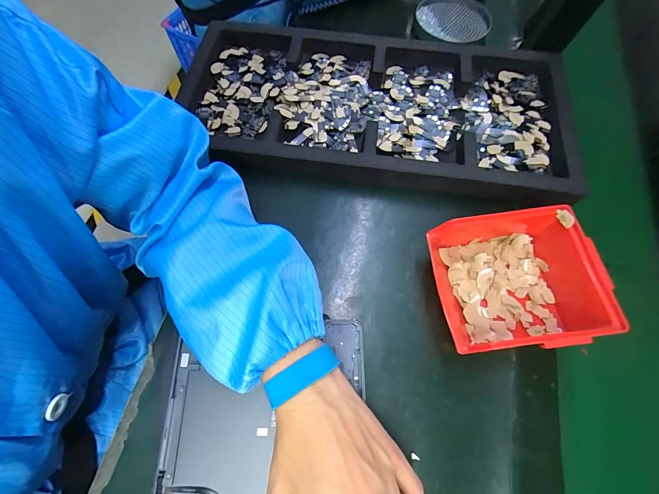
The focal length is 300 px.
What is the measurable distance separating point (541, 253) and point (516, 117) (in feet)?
0.579

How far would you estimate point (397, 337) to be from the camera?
0.305 meters

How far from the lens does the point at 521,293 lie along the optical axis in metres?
0.316

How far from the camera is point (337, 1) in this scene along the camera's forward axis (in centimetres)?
47.0

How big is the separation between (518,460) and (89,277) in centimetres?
41.7

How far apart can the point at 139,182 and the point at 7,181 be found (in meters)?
0.082

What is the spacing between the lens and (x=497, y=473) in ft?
0.872

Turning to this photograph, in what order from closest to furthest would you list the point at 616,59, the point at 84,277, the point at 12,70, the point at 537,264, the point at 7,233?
the point at 12,70
the point at 7,233
the point at 84,277
the point at 537,264
the point at 616,59

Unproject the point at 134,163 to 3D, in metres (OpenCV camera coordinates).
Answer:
(-0.157, -0.067, 0.244)

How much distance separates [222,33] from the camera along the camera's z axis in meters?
0.421

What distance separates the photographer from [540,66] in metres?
0.398

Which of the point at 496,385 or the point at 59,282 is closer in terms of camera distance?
the point at 59,282

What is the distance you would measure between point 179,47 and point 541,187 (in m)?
1.354

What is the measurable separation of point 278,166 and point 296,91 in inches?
4.42

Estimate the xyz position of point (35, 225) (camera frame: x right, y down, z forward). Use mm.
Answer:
(-202, -14, 208)

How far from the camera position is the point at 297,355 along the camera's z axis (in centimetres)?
22.5

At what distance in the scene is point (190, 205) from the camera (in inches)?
10.69

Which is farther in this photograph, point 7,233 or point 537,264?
point 537,264

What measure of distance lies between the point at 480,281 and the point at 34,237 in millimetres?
383

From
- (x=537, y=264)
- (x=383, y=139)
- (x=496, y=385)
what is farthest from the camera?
(x=383, y=139)

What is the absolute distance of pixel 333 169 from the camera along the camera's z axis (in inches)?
13.83

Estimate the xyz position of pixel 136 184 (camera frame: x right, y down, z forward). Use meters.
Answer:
(-0.164, -0.053, 0.257)

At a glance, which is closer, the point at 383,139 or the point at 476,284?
the point at 476,284
